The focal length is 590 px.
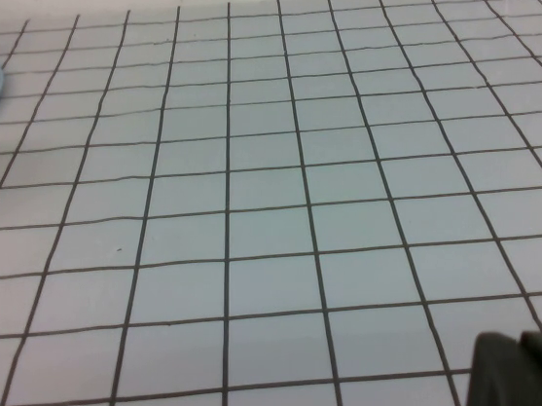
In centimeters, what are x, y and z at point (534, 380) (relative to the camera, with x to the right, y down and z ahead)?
(4.1, 2.8, 9.2)

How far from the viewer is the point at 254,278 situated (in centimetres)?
29.5

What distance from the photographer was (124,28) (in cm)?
51.7

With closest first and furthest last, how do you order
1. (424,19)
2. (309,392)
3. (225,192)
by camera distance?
(309,392) < (225,192) < (424,19)

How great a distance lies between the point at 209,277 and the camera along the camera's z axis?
0.973 ft

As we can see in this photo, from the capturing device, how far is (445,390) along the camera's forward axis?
24.6cm

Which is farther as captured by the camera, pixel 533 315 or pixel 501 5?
pixel 501 5

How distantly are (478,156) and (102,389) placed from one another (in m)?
0.255

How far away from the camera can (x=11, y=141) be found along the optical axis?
0.393 metres

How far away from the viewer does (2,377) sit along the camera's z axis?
0.257 metres

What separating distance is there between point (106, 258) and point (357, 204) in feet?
0.462

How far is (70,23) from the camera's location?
528mm

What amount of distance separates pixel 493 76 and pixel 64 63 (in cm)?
33.0

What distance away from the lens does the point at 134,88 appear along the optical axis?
441mm

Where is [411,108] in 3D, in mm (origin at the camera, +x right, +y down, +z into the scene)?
(97, -65, 409)

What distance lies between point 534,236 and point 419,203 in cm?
6.1

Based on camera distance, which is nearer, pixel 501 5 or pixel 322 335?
pixel 322 335

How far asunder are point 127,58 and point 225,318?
0.279m

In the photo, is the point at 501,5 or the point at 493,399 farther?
the point at 501,5

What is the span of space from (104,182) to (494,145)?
24.3cm

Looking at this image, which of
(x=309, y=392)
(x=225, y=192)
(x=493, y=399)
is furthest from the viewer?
(x=225, y=192)

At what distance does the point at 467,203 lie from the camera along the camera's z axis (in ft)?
1.093

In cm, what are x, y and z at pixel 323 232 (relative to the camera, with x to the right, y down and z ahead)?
(2.9, 1.6, 31.9)
